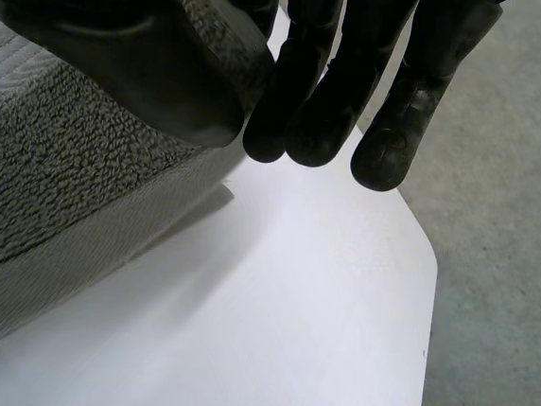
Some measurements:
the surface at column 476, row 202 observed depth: 56.5 cm
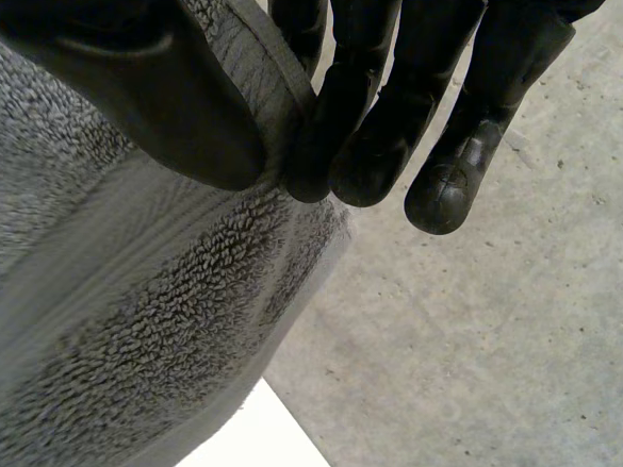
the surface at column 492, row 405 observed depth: 65.7 cm
